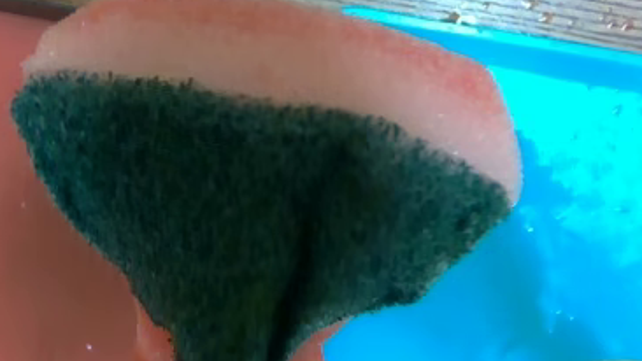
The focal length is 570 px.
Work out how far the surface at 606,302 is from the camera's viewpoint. ~325 millimeters.
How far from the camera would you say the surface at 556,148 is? ~309 millimeters.
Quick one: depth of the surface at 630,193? ~315 millimeters.
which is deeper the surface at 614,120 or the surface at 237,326 The surface at 614,120.
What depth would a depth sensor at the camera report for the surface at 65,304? ~313 millimeters.
